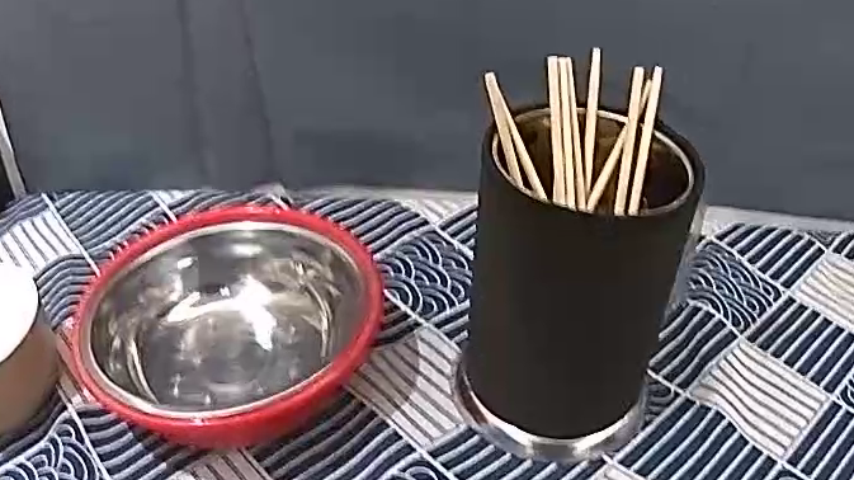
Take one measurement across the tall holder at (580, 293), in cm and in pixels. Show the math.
Real size ≈ 9.9 cm
Opposite edges: (473, 277), (669, 299)
Size in pixels = √((669 − 473)² + (299 − 277)²) = 197 px
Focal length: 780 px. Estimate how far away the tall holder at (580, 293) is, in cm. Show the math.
Depth = focal length × real size / size in pixels = 780 × 9.9 / 197 = 39.2 cm
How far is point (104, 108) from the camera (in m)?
0.527
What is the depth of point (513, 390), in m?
0.418
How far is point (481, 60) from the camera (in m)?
0.517
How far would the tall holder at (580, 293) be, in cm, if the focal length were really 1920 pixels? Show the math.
Depth = focal length × real size / size in pixels = 1920 × 9.9 / 197 = 96.5 cm
